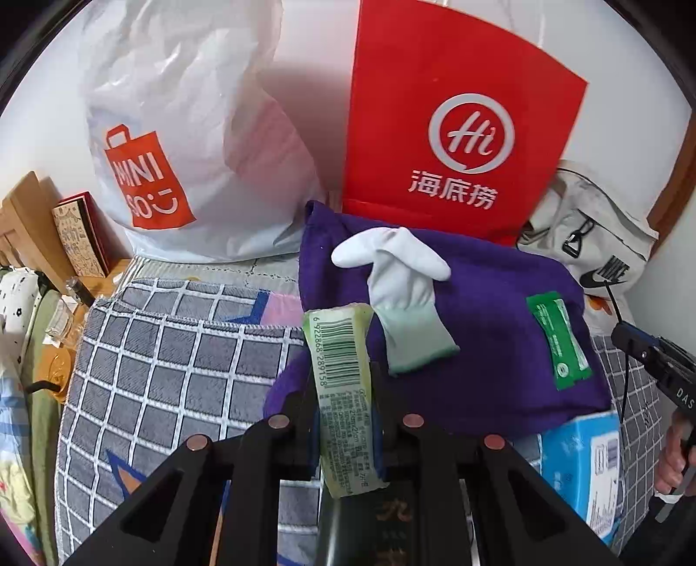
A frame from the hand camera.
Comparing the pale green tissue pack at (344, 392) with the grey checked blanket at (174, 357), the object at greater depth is the grey checked blanket.
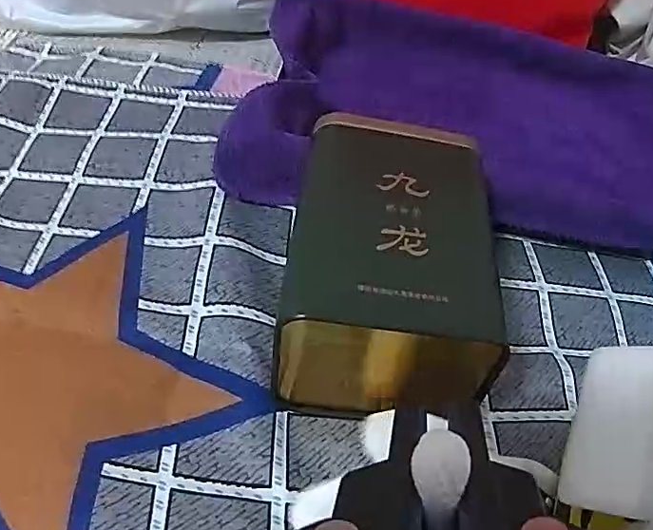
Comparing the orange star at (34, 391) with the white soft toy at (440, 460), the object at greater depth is the orange star.
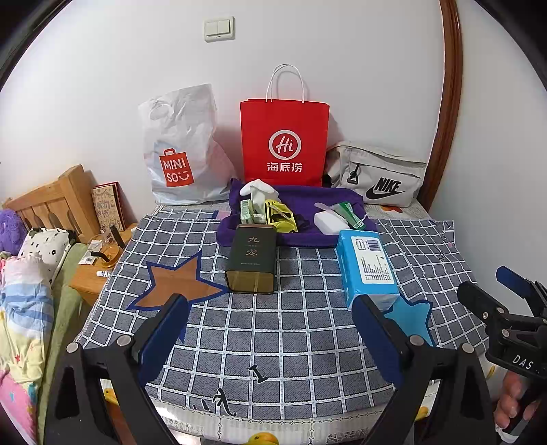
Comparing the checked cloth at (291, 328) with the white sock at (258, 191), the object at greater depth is the white sock.
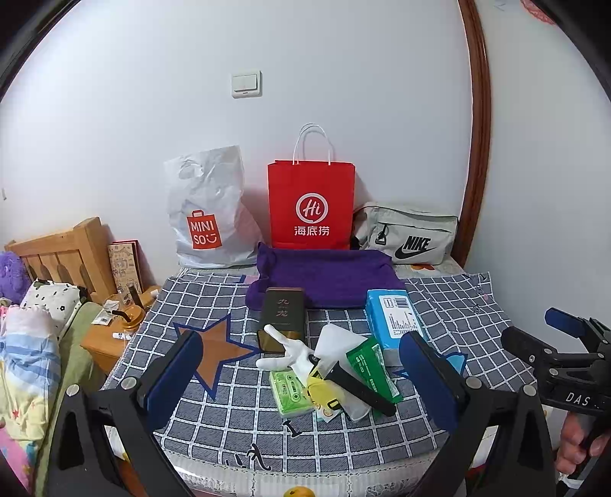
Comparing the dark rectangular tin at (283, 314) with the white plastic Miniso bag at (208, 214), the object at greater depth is the white plastic Miniso bag.
